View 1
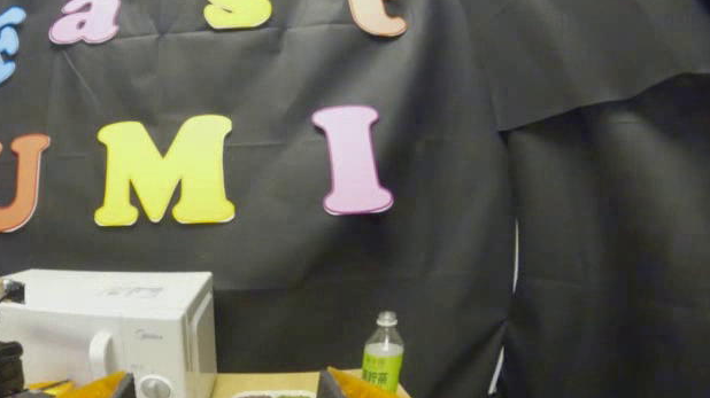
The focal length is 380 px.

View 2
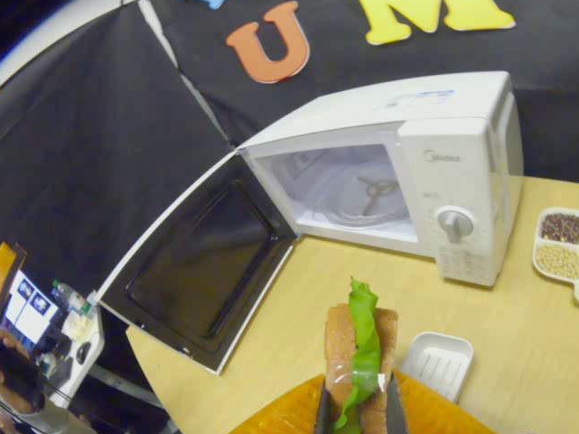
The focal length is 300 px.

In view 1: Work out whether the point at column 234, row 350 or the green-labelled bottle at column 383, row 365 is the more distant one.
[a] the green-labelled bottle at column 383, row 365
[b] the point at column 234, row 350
b
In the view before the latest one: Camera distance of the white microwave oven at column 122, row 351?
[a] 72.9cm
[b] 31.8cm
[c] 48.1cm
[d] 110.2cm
b
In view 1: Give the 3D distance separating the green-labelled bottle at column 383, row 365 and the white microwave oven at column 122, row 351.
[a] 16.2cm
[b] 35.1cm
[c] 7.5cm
b
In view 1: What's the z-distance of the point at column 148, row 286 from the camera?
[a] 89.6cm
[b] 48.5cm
b
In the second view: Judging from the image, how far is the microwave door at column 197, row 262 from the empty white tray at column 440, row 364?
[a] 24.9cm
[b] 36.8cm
b
